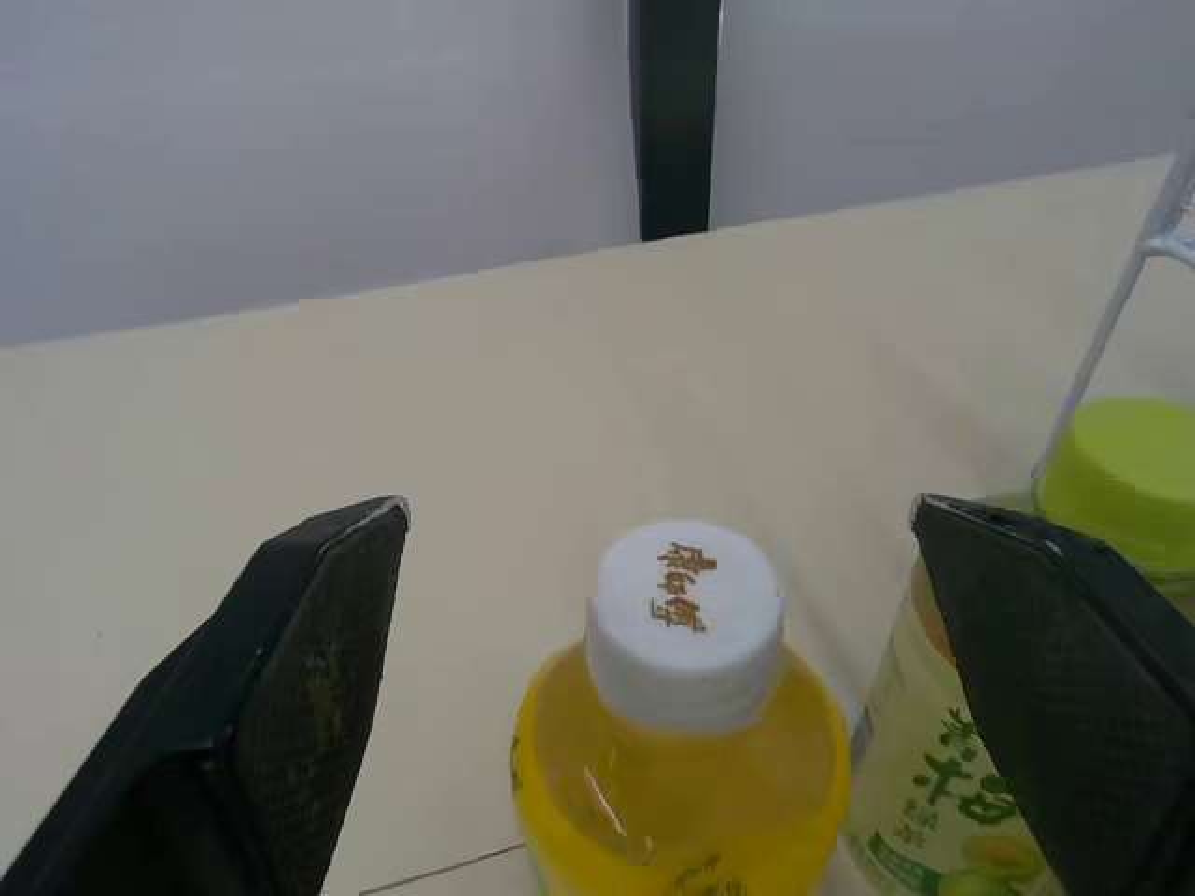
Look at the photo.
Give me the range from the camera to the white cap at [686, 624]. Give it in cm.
10.4 cm

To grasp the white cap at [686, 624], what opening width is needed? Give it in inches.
1.1 in

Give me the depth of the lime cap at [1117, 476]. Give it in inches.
4.8 in

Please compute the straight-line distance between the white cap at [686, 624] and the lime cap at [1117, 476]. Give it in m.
0.080 m

